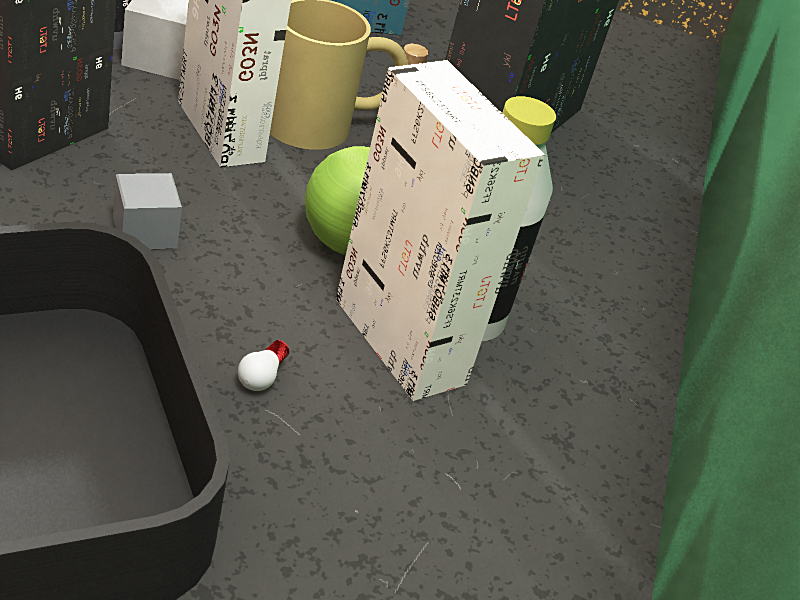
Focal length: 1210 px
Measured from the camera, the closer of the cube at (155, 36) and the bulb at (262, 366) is the bulb.
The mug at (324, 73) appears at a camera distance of 33.5 inches.
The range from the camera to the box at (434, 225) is 25.7 inches.
